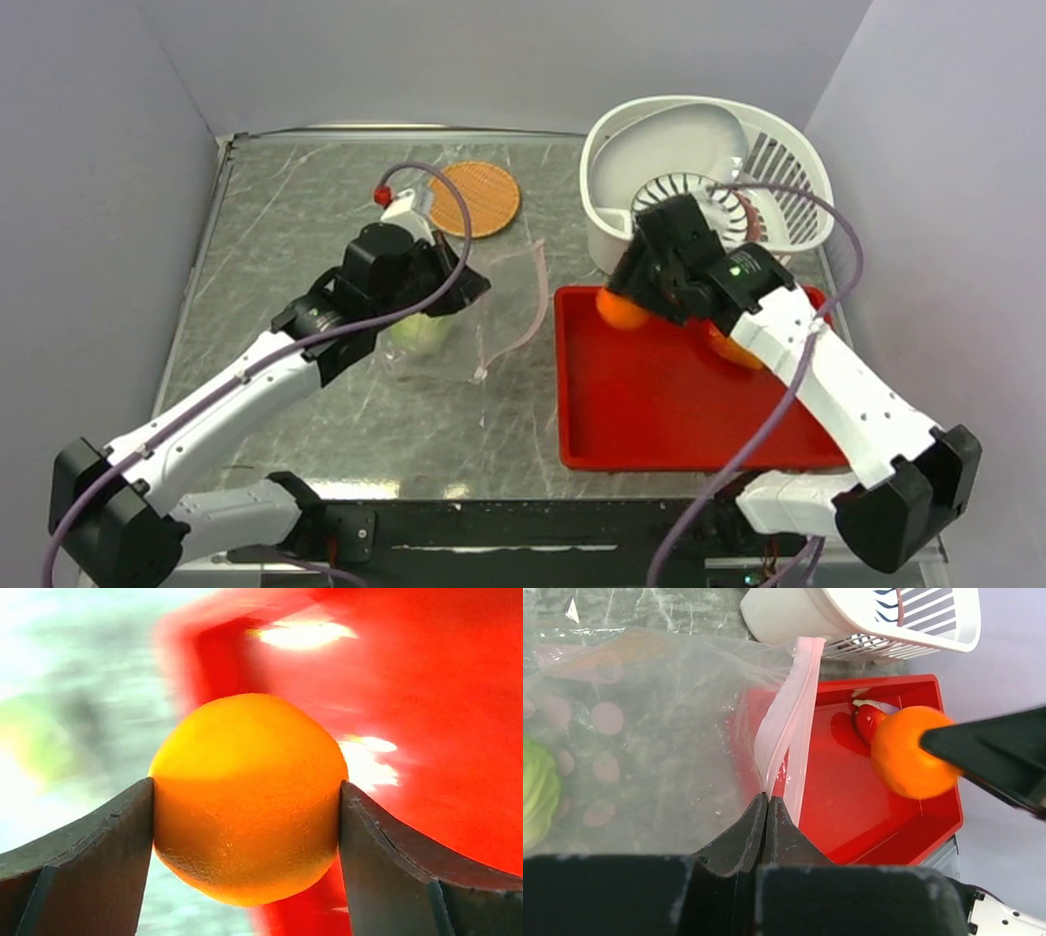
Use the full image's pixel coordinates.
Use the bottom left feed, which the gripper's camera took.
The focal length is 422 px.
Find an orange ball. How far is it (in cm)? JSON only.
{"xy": [248, 843], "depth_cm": 12.2}
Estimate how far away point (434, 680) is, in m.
0.299
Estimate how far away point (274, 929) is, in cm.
31.3
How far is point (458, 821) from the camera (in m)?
0.318
